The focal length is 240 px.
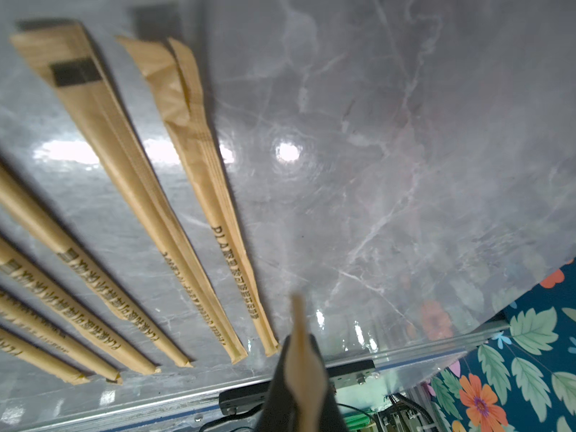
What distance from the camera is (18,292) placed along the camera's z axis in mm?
115

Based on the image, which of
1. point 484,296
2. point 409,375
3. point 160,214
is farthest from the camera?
point 409,375

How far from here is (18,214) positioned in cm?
8.5

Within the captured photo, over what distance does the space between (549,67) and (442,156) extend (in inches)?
1.72

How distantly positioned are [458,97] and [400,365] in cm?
38.8

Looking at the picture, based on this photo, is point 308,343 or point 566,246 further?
point 566,246

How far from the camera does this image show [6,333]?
0.13m

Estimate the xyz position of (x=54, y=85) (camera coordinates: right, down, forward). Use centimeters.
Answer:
(-6.0, -3.1, 6.3)

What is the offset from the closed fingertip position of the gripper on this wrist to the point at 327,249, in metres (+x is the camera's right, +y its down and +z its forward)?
(0.020, -0.031, 0.042)

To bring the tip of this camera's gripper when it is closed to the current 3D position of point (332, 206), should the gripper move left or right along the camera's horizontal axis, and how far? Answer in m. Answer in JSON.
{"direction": "right", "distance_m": 0.019}

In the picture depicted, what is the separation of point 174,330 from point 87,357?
0.06m

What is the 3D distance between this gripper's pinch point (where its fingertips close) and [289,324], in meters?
0.11

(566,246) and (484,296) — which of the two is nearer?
(566,246)

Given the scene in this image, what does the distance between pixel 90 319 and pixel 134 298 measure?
0.02m

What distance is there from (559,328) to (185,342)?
17.21 inches

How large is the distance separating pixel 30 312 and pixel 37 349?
45mm

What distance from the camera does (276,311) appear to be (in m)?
0.18

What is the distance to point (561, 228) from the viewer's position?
178 mm

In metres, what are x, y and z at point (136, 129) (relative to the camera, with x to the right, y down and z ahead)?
(-0.047, -0.025, 0.075)

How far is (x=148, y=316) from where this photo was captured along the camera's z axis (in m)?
0.15

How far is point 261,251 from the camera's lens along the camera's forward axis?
0.13 meters

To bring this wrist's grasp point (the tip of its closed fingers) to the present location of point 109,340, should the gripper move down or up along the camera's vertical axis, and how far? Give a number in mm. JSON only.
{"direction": "down", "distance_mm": 21}

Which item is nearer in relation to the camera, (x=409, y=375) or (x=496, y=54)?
(x=496, y=54)

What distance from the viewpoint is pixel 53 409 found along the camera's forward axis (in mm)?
225

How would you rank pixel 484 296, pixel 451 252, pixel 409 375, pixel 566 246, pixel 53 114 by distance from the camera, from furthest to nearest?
pixel 409 375
pixel 484 296
pixel 566 246
pixel 451 252
pixel 53 114

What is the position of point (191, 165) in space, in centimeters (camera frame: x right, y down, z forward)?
(-3.3, -1.6, 8.4)

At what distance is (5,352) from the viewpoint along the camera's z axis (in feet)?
0.45
